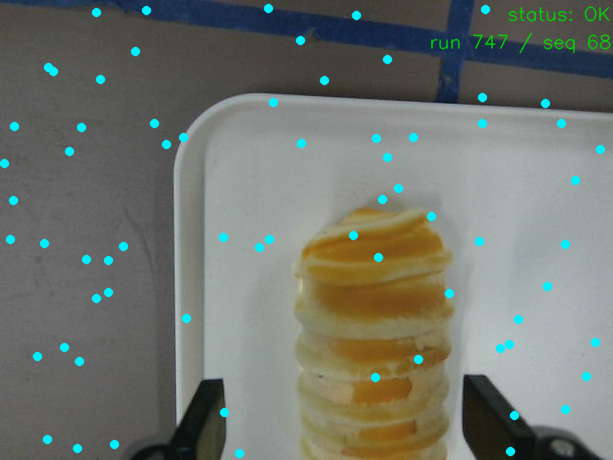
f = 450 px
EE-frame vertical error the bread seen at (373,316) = 25 millimeters up
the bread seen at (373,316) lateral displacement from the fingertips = 12 millimeters right
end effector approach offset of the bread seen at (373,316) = 9 millimeters
